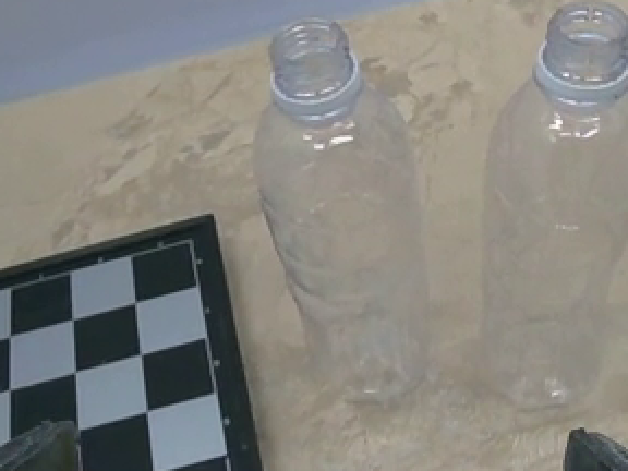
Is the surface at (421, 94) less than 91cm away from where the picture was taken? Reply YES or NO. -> YES.
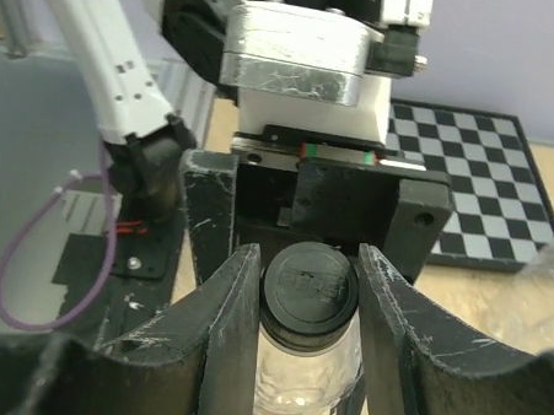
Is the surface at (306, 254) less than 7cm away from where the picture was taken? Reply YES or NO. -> NO.
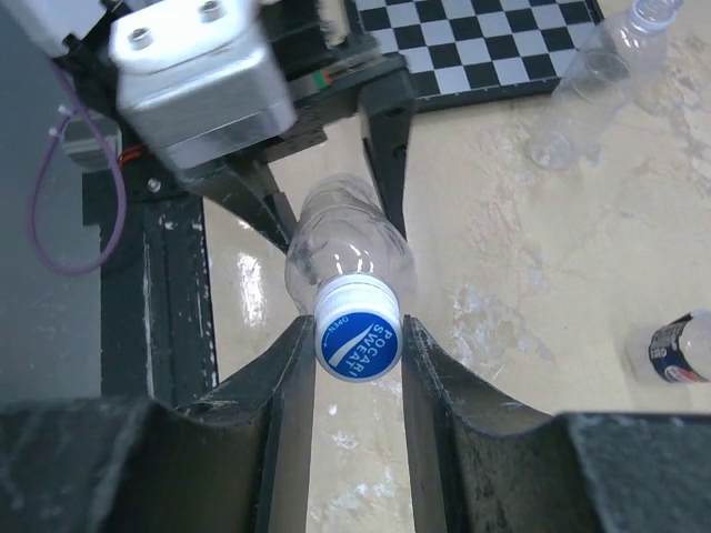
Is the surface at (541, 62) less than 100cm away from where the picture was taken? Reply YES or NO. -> YES.
